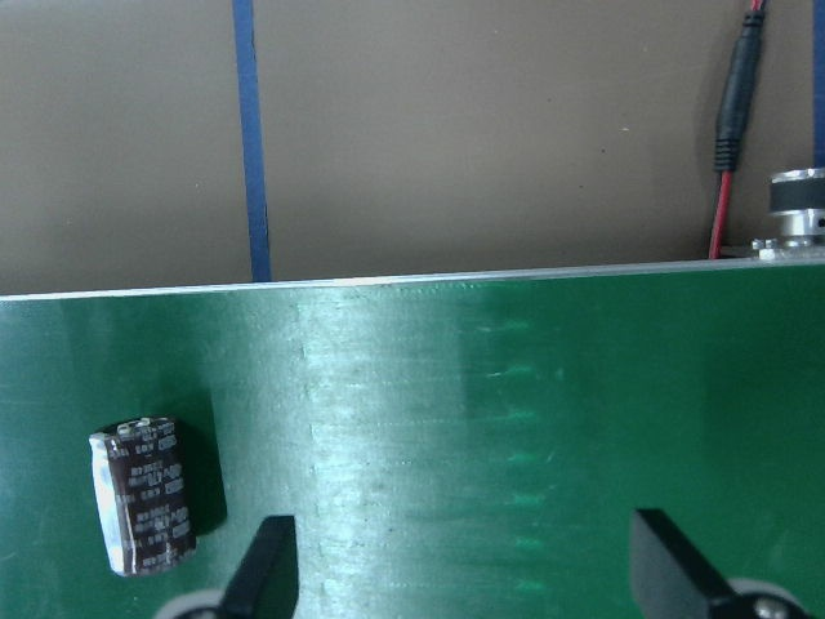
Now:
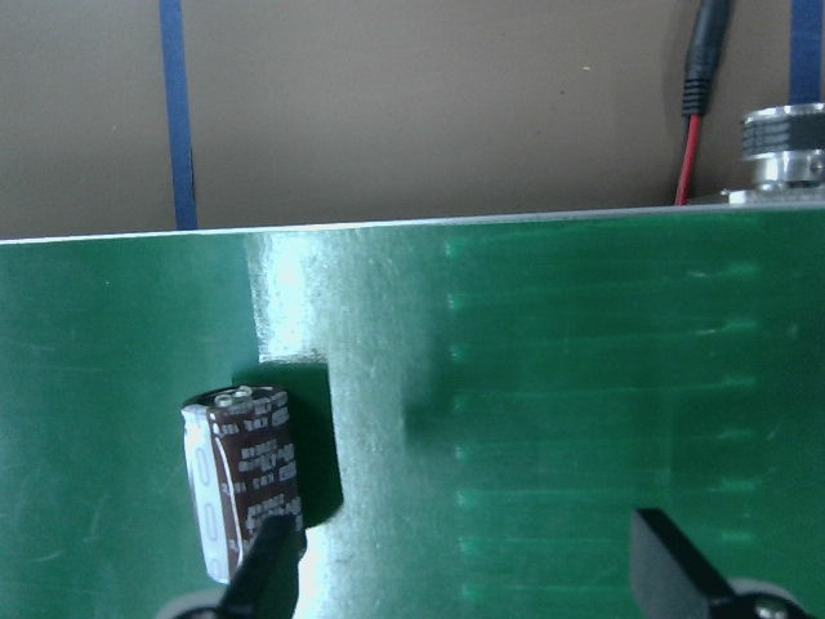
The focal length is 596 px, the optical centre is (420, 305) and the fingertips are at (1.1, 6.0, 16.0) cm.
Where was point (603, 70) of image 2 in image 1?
[641, 130]
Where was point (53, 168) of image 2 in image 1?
[140, 221]
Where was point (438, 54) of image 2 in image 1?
[490, 118]
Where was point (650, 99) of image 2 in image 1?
[684, 156]
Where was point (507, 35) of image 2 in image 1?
[552, 100]
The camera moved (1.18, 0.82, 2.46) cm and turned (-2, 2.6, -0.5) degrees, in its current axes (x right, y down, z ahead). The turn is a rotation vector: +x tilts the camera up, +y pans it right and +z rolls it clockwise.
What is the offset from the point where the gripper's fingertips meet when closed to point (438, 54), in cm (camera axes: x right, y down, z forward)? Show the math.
Same point in image 1: (490, 118)
Lens distortion: small
With the camera's turn undone = (490, 118) rotated by (2, -2.6, 0.5) degrees = (465, 96)
Shift in y = 96 - 54 = 42 px
Pixels from centre = 96 - 305 = -209 px
Depth = (focal length × move down - pixels from centre × move ahead) / shift = (596 × 0.82 - (-209) × 2.46) / 42 = (488.72 - (-514.14)) / 42 = 1002.86 / 42 = 23.9 cm
Right of the camera = (x - centre x) × depth / focal length = (438 - 420) × 23.9 / 596 = 0.7 cm
Down from the camera = (y - centre y) × depth / focal length = (54 - 305) × 23.9 / 596 = -10.1 cm
From the fingertips = (right, down, depth) - fingertips = (0.7, -10.1, 23.9) - (1.1, 6.0, 16.0) = (-0.4, -16.1, 7.9) cm
Would closing now pinch that exact spot? no
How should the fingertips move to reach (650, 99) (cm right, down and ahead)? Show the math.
Same point in image 1: (684, 156)
Lens distortion: small
With the camera's turn undone = (684, 156) rotated by (2, -2.6, 0.5) degrees = (656, 139)
Shift in y = 139 - 99 = 40 px
Pixels from centre = 139 - 305 = -166 px
Depth = (focal length × move down - pixels from centre × move ahead) / shift = (596 × 0.82 - (-166) × 2.46) / 40 = (488.72 - (-408.36)) / 40 = 897.08 / 40 = 22.4 cm
Right of the camera = (x - centre x) × depth / focal length = (650 - 420) × 22.4 / 596 = 8.6 cm
Down from the camera = (y - centre y) × depth / focal length = (99 - 305) × 22.4 / 596 = -7.7 cm
From the fingertips = (right, down, depth) - fingertips = (8.6, -7.7, 22.4) - (1.1, 6.0, 16.0) = (7.5, -13.7, 6.4) cm
Would closing now pinch that exact spot? no
